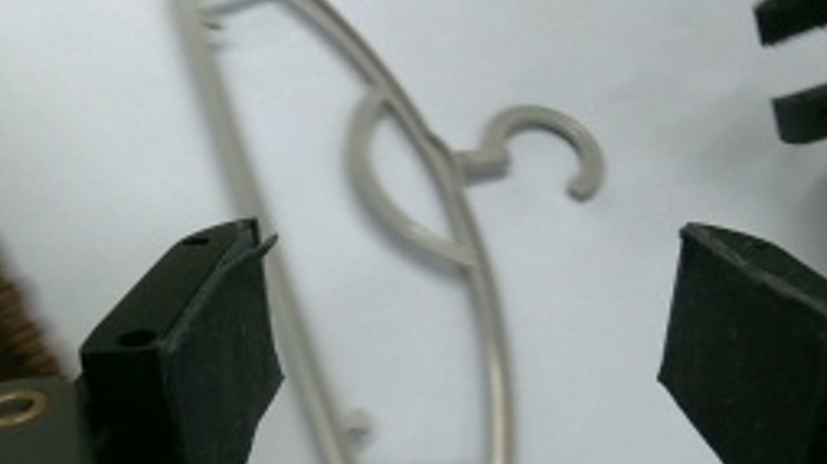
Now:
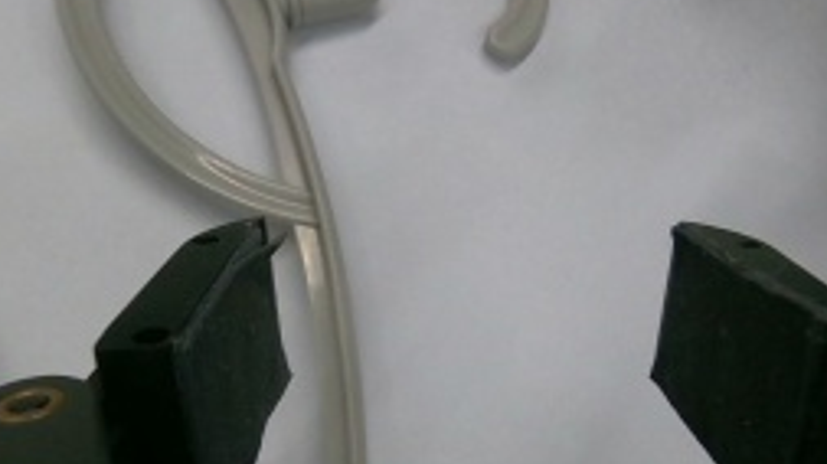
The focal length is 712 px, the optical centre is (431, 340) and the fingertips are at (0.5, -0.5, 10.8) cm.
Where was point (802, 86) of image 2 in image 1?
[762, 216]
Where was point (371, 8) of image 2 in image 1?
[505, 168]
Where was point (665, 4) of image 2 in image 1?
[673, 170]
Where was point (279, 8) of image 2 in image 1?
[457, 165]
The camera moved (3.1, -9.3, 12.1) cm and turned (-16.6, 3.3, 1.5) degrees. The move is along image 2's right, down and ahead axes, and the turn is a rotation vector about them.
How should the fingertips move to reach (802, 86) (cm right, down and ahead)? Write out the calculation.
In image 1: (762, 216)
Lens distortion: small
Corrected for the turn = (762, 216) rotated by (16.6, -3.3, -1.5) degrees = (737, -17)
Shift in y = -17 - 86 = -103 px
Pixels from centre = -17 - 340 = -357 px
Depth = (focal length × move down - pixels from centre × move ahead) / shift = (712 × (-9.3) - (-357) × 12.1) / (-103) = (-6621.6 - (-4319.7)) / (-103) = -2301.9 / (-103) = 22.3 cm
Right of the camera = (x - centre x) × depth / focal length = (802 - 431) × 22.3 / 712 = 11.6 cm
Down from the camera = (y - centre y) × depth / focal length = (86 - 340) × 22.3 / 712 = -8.0 cm
Offset = (right, down, depth) - fingertips = (11.6, -8.0, 22.3) - (0.5, -0.5, 10.8) = (11.1, -7.5, 11.5) cm
Between the fingers? no
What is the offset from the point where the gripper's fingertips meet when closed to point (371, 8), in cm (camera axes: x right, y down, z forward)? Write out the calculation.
In image 1: (505, 168)
Lens distortion: small
Corrected for the turn = (505, 168) rotated by (16.6, -3.3, -1.5) degrees = (462, -74)
Shift in x = 462 - 371 = 91 px
Pixels from centre = 462 - 431 = 31 px
Depth = (focal length × move right - pixels from centre × move ahead) / shift = (712 × 3.1 - 31 × 12.1) / 91 = (2207.2 - 375.1) / 91 = 1832.1 / 91 = 20.1 cm
Right of the camera = (x - centre x) × depth / focal length = (371 - 431) × 20.1 / 712 = -1.7 cm
Down from the camera = (y - centre y) × depth / focal length = (8 - 340) × 20.1 / 712 = -9.4 cm
Offset = (right, down, depth) - fingertips = (-1.7, -9.4, 20.1) - (0.5, -0.5, 10.8) = (-2.2, -8.9, 9.3) cm
Between the fingers? no
